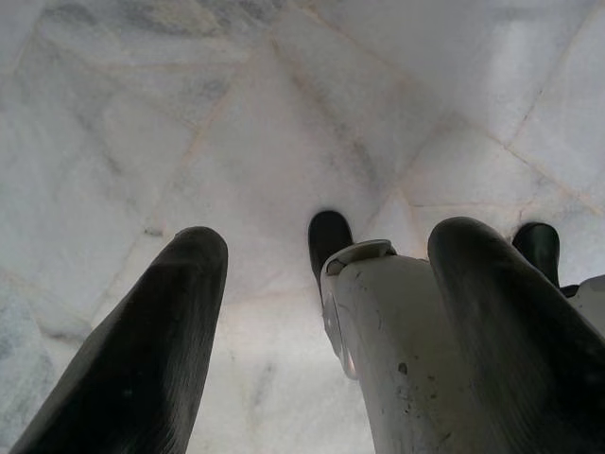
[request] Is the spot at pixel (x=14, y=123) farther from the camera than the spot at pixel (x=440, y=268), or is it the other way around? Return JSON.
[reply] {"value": "spot at pixel (x=14, y=123)"}
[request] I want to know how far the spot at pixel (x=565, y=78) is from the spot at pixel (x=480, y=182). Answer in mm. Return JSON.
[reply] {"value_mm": 208}
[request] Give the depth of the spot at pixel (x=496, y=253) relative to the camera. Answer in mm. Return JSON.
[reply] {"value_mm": 82}
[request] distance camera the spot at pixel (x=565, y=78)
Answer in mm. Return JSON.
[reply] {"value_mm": 600}
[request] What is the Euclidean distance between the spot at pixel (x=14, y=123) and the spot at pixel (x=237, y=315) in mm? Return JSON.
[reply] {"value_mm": 495}
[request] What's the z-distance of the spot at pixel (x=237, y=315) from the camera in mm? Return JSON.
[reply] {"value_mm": 643}
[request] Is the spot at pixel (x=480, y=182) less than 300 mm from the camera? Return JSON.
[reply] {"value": false}
